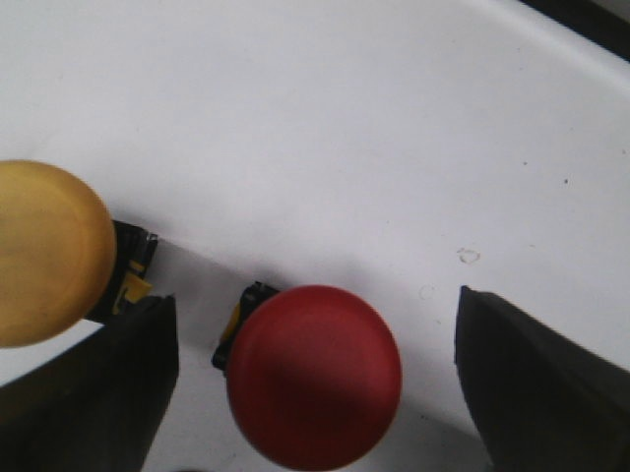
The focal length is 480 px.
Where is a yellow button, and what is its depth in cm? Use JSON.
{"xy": [44, 251], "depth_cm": 9.8}
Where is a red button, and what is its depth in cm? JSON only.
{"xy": [313, 376], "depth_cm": 10.4}
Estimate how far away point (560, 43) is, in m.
0.220
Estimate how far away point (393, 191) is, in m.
0.194
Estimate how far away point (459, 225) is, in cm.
19.7
